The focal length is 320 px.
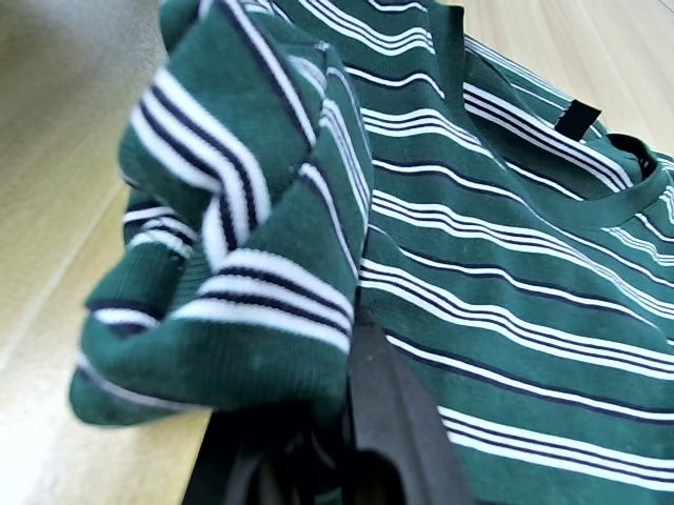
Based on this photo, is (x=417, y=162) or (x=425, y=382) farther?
(x=417, y=162)

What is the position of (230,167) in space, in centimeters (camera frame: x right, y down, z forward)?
(-2.0, -2.0, 6.4)

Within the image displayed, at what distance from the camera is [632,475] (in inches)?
4.48

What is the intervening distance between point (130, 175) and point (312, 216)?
4.3 centimetres

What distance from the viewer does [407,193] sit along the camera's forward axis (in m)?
0.13

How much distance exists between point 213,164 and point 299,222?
21 millimetres

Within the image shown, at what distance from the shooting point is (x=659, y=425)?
4.75 inches

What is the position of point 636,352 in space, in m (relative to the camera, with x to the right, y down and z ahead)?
(0.124, 0.034, 0.129)

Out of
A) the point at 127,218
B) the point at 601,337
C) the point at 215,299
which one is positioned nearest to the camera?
the point at 215,299

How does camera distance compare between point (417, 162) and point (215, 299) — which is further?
point (417, 162)

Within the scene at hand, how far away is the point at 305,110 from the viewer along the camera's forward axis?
7.2cm

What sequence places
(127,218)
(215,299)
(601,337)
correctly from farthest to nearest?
1. (601,337)
2. (127,218)
3. (215,299)

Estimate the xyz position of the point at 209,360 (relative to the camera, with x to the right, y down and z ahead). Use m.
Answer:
(-0.021, 0.016, 0.055)

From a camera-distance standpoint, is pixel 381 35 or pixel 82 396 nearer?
pixel 82 396

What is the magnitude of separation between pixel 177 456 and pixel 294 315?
0.08m

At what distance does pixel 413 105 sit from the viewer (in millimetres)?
154

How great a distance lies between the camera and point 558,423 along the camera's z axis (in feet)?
0.38

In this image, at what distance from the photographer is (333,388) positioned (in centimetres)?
6.1

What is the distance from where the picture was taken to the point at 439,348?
10.9 cm

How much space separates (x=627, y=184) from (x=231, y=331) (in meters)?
0.23

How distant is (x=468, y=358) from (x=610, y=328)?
7.1 centimetres

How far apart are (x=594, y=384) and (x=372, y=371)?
113 mm

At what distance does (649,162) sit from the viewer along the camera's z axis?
19.6 cm
